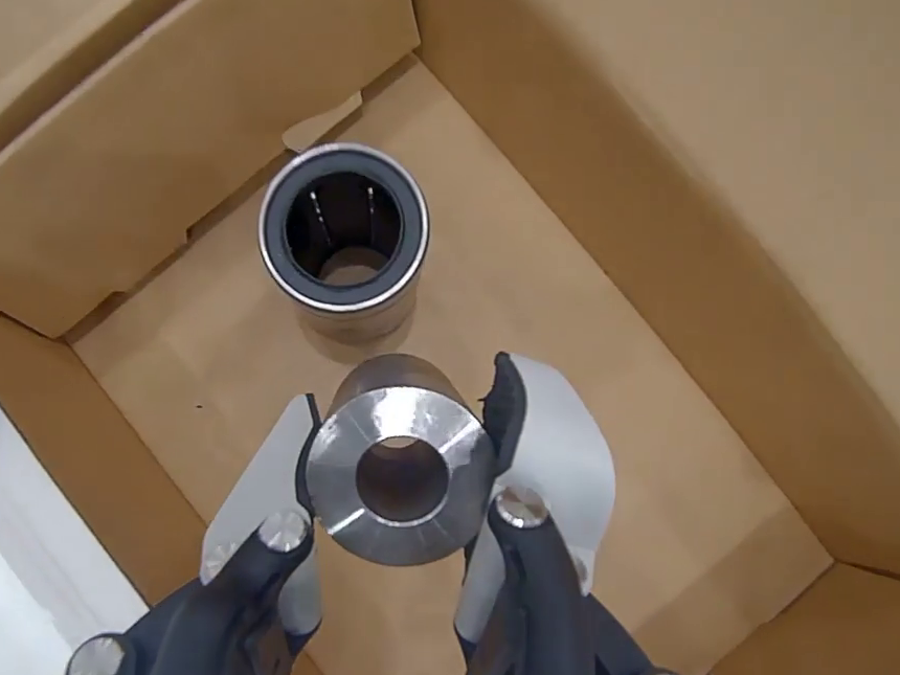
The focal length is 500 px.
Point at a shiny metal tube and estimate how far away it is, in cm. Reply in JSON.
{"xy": [344, 224], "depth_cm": 17.0}
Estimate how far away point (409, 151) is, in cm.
21.3
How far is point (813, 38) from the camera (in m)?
0.117
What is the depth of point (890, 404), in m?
0.134
